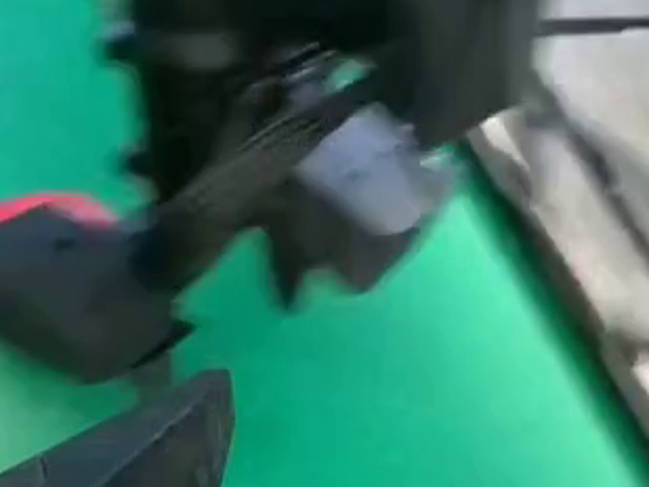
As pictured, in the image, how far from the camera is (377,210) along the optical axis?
217mm

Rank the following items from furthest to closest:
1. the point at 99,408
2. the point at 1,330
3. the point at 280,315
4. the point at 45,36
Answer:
1. the point at 45,36
2. the point at 280,315
3. the point at 99,408
4. the point at 1,330

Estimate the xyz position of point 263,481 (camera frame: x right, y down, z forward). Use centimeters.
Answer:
(-2.8, 11.3, 32.2)

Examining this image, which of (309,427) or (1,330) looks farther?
(309,427)

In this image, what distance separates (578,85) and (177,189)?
2.067 metres

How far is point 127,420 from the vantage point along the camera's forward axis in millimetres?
88

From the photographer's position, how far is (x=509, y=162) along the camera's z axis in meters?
0.466

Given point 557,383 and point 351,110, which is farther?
point 557,383

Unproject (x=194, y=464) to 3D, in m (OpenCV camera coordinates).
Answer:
(-0.017, 0.030, 0.093)

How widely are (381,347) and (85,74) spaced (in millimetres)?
237

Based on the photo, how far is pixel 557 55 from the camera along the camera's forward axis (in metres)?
2.122

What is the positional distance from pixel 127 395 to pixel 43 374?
0.123ft

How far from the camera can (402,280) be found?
1.332 feet

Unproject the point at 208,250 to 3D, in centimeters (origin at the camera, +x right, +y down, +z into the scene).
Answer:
(-3.9, 0.3, 24.3)

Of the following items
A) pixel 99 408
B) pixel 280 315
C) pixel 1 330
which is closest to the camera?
pixel 1 330

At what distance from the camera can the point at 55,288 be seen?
0.205m

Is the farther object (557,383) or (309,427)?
(557,383)

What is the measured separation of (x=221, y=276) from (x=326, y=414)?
0.094 metres

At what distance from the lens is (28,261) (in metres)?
0.210

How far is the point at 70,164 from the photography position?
1.293 feet

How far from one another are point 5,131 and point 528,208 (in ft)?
1.017

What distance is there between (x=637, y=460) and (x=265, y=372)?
0.223 metres

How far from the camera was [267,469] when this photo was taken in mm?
326
